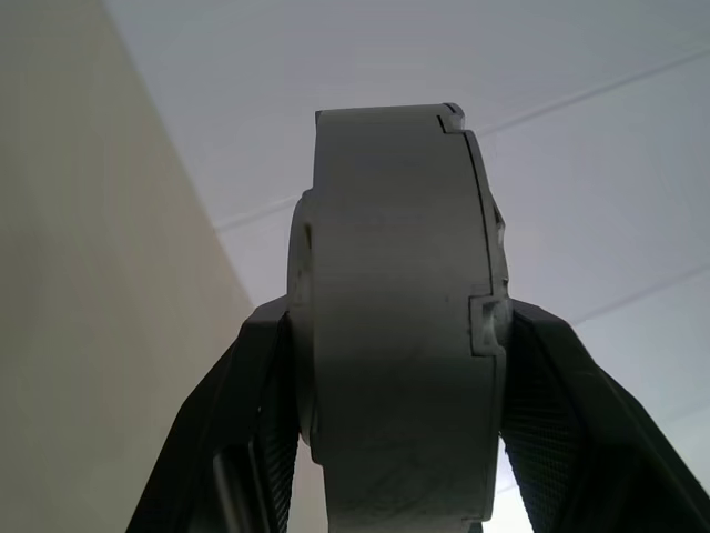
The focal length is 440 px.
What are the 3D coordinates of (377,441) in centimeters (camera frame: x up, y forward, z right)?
(-3.0, 7.6, 0.4)

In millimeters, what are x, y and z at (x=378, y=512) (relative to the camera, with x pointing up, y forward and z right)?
(-45, 82, 5)

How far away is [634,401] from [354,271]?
0.154 feet

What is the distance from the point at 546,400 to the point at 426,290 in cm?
2.5

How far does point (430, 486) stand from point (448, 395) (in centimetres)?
2.0

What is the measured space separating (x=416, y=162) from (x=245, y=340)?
0.153ft

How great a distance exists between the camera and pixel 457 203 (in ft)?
0.264

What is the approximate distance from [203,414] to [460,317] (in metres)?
0.043

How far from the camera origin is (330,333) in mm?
73

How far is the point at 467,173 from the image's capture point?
3.34 inches

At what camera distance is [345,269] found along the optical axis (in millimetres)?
74

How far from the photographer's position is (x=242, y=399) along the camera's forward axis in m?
0.065

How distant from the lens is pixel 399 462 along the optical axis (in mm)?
78

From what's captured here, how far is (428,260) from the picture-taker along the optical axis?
2.95 inches

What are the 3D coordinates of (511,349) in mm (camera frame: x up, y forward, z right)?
(-14, 80, 29)

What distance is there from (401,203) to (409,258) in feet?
0.037

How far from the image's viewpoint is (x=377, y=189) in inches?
3.22

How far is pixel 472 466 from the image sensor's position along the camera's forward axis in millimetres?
78

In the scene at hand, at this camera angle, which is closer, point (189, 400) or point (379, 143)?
point (189, 400)
